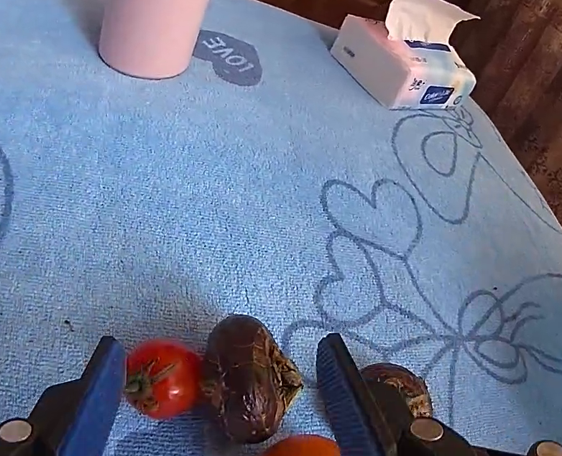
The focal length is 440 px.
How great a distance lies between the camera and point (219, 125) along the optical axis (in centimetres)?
24.8

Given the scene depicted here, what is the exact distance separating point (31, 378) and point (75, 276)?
0.045m

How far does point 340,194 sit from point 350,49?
0.642 feet

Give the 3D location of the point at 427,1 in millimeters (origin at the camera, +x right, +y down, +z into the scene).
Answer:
(135, -198, 339)

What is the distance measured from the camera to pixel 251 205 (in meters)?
0.215

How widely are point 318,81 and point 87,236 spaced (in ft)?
0.779

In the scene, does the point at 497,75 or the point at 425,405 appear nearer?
the point at 425,405

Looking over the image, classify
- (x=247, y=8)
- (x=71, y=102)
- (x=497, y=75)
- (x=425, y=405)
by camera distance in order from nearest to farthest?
(x=425, y=405) → (x=71, y=102) → (x=247, y=8) → (x=497, y=75)

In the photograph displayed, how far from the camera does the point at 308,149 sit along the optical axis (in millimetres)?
267

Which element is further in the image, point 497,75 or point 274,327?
point 497,75

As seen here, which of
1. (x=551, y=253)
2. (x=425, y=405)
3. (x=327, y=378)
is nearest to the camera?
(x=327, y=378)

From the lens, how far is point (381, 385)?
93 mm

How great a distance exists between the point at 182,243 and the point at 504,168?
1.129 ft

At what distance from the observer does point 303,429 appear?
153 mm

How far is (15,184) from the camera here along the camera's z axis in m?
0.164

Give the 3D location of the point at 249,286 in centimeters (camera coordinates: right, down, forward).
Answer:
(-1.3, 2.4, 18.5)

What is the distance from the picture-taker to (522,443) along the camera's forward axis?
7.42 inches

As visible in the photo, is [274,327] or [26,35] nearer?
[274,327]

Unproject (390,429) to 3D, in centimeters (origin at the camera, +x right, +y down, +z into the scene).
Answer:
(2.3, 3.9, 7.9)

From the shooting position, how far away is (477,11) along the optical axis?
0.913m

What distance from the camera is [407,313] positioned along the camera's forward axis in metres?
0.212

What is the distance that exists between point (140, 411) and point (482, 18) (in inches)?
42.54

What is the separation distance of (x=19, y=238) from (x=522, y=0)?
101.7 centimetres
